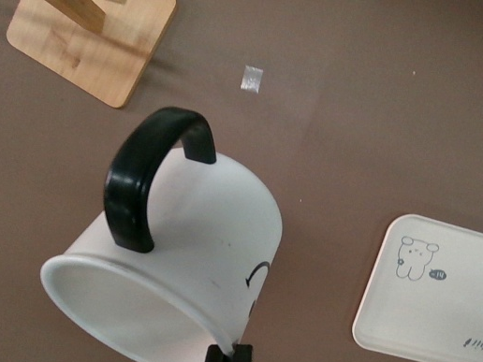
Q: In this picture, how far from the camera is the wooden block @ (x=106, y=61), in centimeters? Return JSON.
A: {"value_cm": 46.1}
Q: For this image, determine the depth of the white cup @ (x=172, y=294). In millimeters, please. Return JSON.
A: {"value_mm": 131}
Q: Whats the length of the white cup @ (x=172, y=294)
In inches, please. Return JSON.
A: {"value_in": 4.5}
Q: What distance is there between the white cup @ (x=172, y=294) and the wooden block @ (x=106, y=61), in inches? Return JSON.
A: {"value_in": 17.2}
